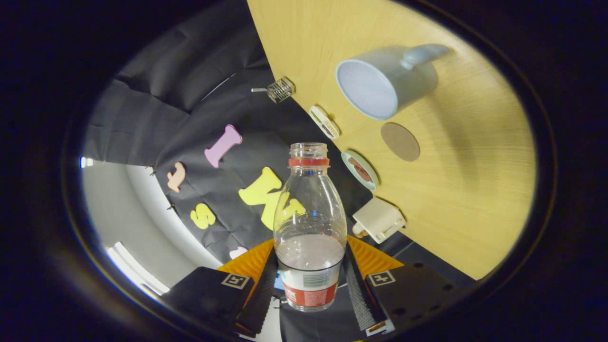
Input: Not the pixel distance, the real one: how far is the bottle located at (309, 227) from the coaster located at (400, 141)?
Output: 27.6 cm
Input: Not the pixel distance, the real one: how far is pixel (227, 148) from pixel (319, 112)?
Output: 63.0 cm
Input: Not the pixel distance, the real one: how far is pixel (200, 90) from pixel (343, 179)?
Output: 113.2 cm
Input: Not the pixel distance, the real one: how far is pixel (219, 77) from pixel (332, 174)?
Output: 102.8 cm
